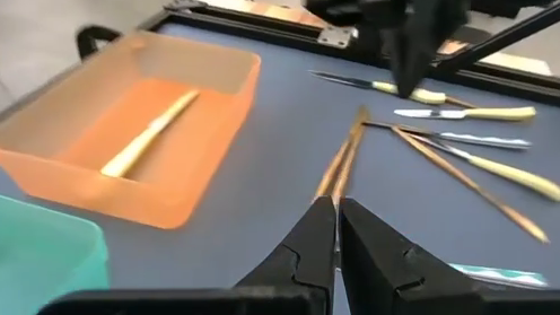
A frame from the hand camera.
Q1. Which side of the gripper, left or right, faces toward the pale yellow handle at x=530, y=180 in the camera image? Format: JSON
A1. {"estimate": "right"}

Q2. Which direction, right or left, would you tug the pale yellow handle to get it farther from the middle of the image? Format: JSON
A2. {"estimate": "right"}

